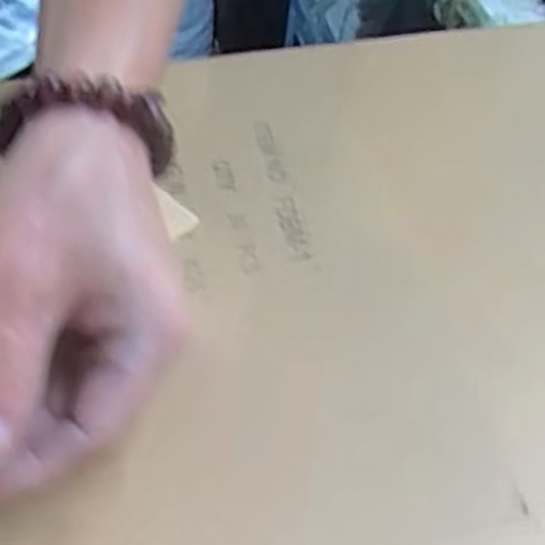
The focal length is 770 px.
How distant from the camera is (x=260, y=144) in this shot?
0.395 metres

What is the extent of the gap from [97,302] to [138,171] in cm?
4.9

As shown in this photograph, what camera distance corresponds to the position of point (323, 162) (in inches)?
17.05

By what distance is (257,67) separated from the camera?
447 millimetres

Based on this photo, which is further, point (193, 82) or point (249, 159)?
point (193, 82)

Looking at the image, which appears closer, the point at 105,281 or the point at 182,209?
the point at 105,281

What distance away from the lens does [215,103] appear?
16.71 inches

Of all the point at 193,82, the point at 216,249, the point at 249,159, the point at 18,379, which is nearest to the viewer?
the point at 18,379

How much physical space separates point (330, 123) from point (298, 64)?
1.57 inches

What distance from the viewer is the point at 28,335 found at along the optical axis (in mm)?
224

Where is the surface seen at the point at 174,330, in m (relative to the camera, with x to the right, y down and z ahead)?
(-0.030, 0.018, 0.237)

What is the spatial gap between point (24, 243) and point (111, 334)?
3.6cm

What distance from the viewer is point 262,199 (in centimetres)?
36.9

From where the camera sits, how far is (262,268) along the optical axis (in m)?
0.343

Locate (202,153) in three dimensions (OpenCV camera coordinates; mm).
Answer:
(-35, -60, 391)

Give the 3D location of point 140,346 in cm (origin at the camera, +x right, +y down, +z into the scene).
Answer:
(-3.9, 2.2, 23.3)

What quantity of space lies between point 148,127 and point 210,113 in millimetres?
166

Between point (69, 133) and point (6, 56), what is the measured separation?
452 mm

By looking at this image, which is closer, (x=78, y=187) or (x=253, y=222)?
(x=78, y=187)

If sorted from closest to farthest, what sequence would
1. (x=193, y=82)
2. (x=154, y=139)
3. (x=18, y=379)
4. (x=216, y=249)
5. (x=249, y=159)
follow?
(x=18, y=379) → (x=154, y=139) → (x=216, y=249) → (x=249, y=159) → (x=193, y=82)

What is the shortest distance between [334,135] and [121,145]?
0.680ft

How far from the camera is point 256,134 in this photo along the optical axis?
40.1 cm

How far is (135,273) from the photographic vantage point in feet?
0.758
